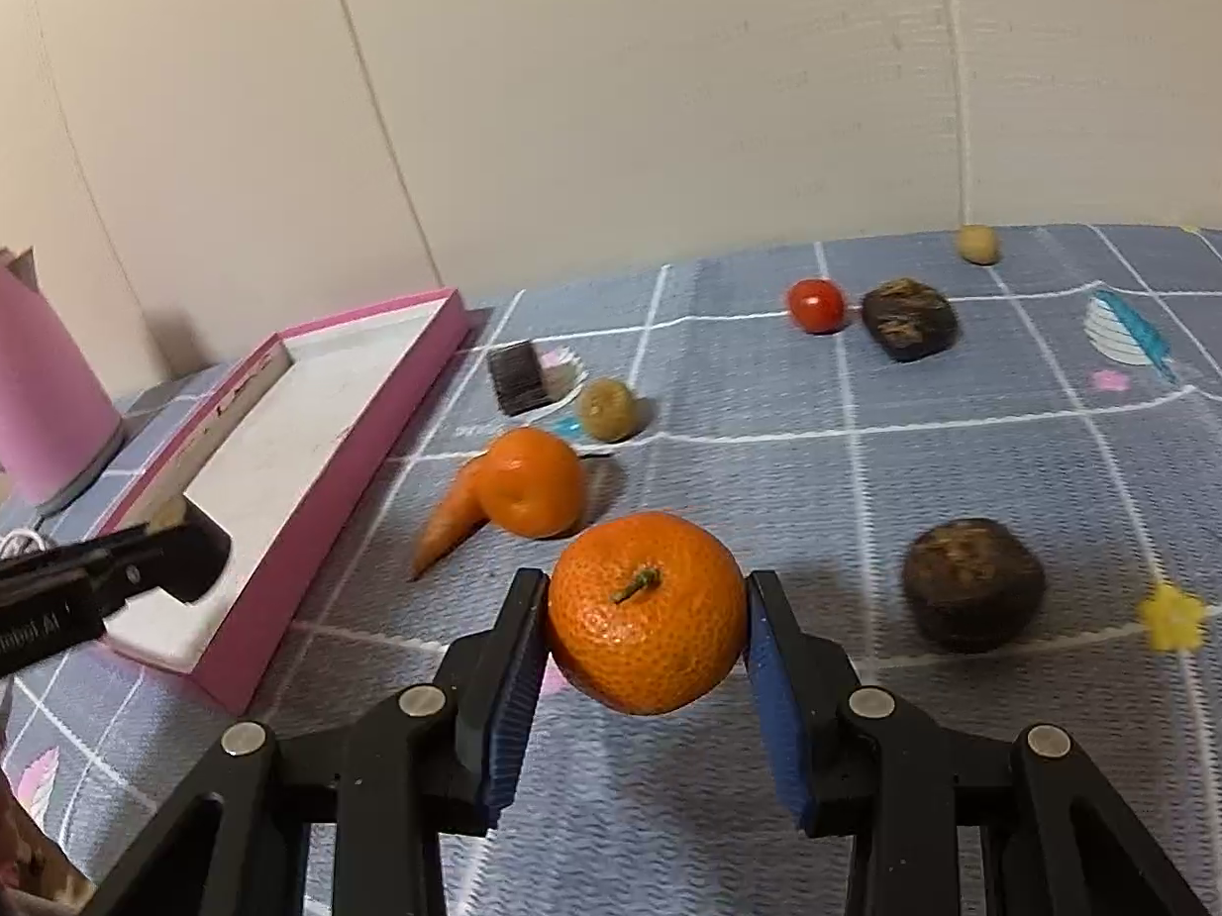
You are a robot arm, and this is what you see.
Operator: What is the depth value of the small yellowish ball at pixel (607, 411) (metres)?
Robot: 0.253 metres
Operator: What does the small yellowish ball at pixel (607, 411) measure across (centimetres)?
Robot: 2.9 centimetres
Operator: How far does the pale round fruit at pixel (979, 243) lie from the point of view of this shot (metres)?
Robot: 0.310 metres
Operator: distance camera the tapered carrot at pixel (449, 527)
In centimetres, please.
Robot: 23.0 centimetres
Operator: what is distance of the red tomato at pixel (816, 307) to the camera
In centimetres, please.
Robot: 28.6 centimetres
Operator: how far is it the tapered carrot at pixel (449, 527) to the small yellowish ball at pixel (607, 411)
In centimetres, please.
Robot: 8.0 centimetres
